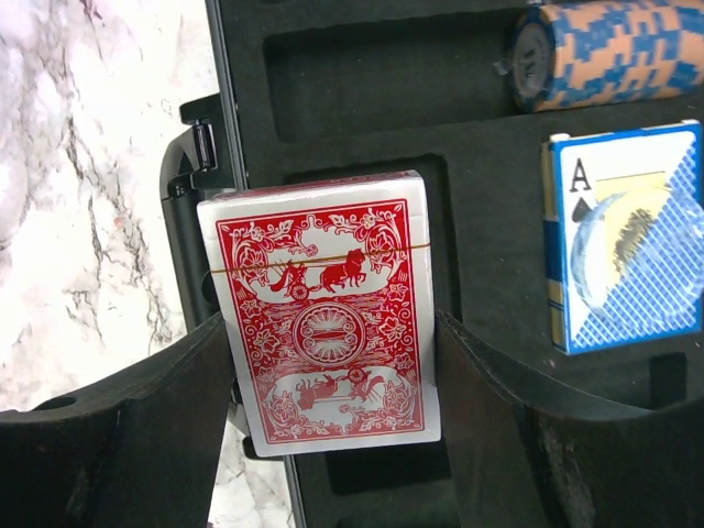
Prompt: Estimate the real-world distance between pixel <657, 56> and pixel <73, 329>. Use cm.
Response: 30.0

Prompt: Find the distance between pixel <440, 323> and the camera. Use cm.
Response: 12.9

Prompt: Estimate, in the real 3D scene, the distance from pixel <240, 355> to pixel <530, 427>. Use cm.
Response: 9.5

